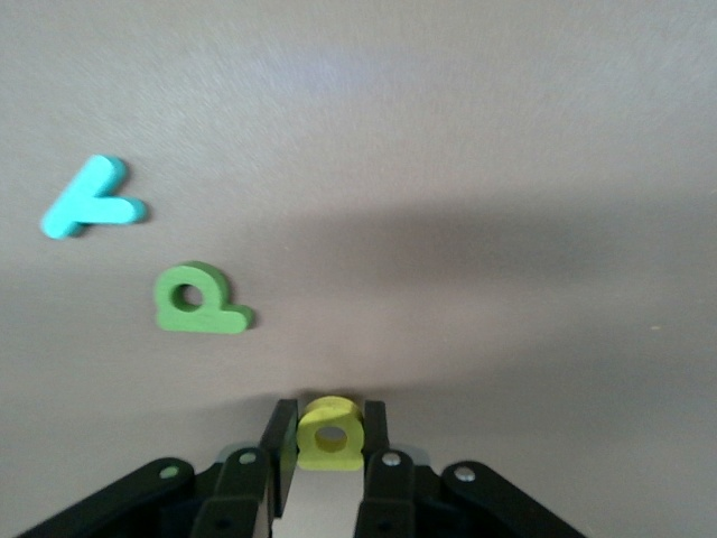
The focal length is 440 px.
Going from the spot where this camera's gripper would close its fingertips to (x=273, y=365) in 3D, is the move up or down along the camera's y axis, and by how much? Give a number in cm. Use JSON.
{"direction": "up", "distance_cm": 2.3}

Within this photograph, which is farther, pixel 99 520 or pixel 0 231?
pixel 0 231

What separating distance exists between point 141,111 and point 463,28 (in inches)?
4.40

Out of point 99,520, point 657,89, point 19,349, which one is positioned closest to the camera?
point 99,520

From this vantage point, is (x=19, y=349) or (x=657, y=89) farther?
(x=19, y=349)

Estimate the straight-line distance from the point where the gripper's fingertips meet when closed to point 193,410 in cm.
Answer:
5.6

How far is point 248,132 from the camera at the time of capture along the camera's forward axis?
149mm

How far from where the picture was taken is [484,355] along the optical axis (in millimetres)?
164

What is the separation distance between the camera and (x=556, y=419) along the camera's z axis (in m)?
0.169

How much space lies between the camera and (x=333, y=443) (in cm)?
15.4

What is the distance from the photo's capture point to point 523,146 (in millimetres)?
148

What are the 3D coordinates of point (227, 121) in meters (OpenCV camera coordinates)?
(-0.046, -0.051, 0.148)

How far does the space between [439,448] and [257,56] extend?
160mm

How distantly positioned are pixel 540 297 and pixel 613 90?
2.93 inches

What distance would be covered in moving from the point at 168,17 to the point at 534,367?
17.8 centimetres

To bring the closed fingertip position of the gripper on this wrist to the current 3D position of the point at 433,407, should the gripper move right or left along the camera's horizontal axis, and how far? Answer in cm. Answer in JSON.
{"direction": "right", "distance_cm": 3.9}

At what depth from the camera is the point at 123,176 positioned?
0.152 metres

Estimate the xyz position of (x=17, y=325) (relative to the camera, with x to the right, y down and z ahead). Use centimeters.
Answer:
(-13.2, 2.1, 16.4)

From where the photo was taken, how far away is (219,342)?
0.164m

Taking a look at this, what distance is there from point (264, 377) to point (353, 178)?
0.082 m

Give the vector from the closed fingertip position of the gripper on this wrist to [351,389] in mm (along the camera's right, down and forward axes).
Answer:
(7, -14, 4)

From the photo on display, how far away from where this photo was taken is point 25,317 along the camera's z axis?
0.164 metres

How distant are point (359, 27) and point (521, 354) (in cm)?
12.9

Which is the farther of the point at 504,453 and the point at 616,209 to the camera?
the point at 504,453

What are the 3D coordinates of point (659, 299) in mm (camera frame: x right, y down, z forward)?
(110, 11, 159)

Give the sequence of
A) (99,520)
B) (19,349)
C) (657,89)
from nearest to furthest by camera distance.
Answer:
(99,520) < (657,89) < (19,349)

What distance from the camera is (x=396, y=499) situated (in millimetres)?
97
